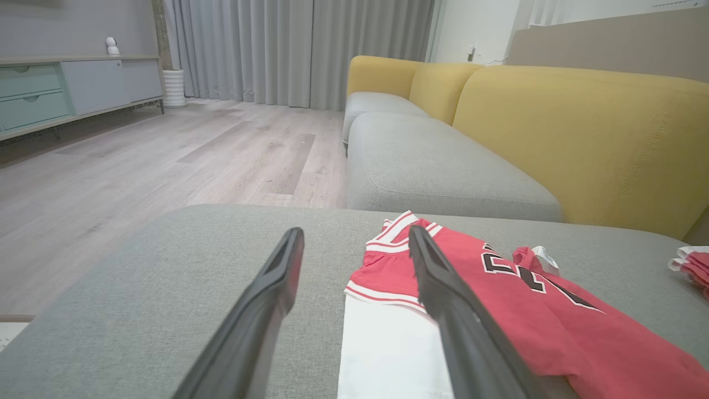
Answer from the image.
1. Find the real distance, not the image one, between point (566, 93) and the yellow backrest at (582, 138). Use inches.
Approx. 7.2 in
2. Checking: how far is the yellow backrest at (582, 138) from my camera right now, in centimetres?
Approx. 73.6 cm
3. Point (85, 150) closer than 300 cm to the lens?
Yes
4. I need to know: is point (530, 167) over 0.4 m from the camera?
Yes
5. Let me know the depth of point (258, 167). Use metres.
Approx. 1.602 m
